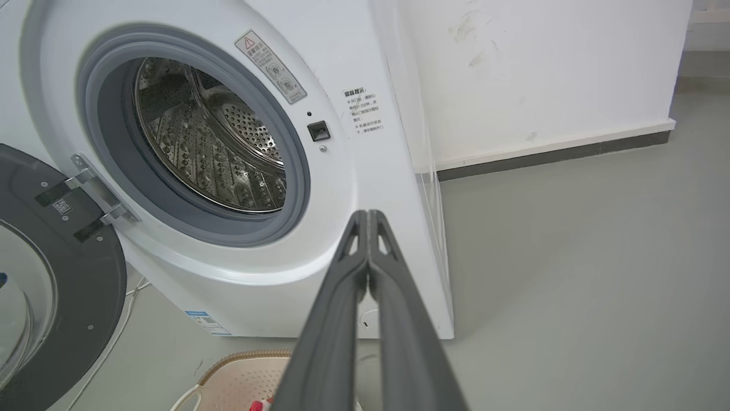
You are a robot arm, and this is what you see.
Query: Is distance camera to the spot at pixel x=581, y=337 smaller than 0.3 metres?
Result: No
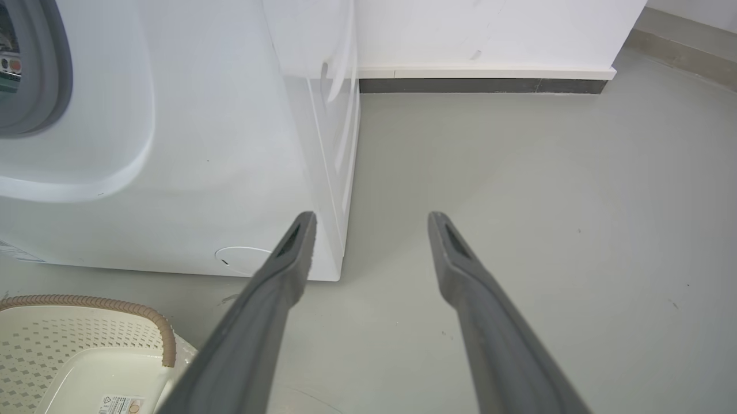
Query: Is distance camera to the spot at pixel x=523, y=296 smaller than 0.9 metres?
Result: Yes
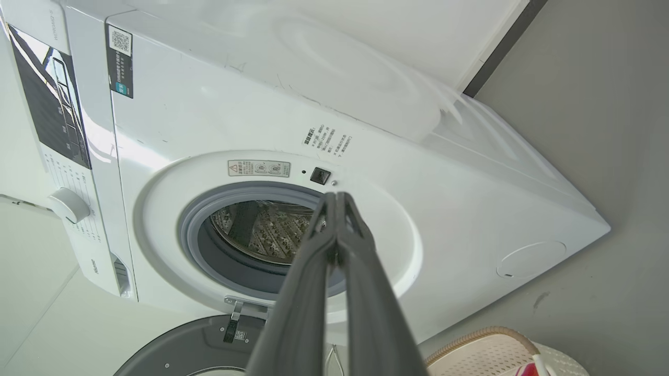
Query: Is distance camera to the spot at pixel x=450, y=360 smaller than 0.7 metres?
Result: Yes
